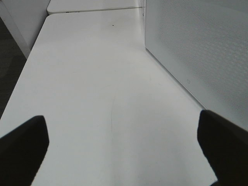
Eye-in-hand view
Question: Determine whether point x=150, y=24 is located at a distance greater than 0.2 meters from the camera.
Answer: Yes.

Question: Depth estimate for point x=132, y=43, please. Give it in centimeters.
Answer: Maybe 57.2 centimeters.

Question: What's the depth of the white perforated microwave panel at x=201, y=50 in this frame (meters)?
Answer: The depth is 0.344 meters.

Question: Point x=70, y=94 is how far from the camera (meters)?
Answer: 0.468 meters or so.

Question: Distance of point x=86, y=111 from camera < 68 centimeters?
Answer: Yes.

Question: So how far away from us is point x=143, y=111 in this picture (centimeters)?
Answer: Maybe 42.3 centimeters.

